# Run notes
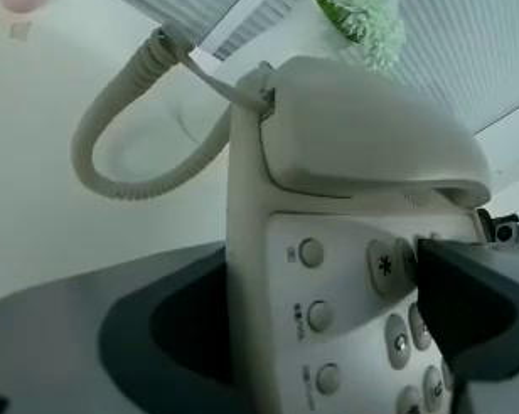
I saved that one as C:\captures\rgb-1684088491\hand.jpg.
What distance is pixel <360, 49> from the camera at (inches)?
approx. 7.3 inches
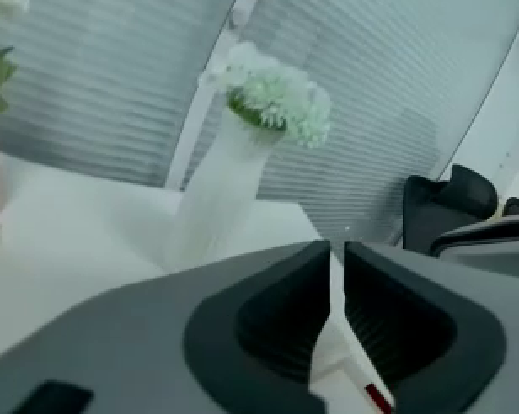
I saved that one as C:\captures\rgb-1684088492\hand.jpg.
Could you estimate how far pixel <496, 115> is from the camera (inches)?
approx. 34.3 inches
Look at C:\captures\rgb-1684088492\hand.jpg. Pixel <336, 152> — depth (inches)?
approx. 24.8 inches
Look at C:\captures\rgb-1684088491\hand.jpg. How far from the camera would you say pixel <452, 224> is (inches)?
approx. 4.0 inches
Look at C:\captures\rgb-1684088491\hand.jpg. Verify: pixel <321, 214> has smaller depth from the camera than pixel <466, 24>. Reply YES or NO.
YES
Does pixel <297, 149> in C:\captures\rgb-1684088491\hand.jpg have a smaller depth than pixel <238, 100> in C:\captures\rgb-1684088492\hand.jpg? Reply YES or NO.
YES
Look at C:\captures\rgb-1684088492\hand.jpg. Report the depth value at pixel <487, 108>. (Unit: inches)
approx. 31.3 inches
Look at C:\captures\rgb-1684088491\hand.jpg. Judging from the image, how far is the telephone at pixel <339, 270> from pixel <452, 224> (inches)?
approx. 2.8 inches
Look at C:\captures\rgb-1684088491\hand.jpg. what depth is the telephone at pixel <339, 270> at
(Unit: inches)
approx. 3.0 inches
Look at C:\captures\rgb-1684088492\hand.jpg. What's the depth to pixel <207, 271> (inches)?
approx. 3.6 inches
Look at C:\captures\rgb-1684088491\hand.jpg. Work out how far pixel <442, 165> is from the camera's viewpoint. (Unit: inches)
approx. 2.9 inches
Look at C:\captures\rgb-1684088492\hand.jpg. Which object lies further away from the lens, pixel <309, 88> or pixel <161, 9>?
pixel <161, 9>
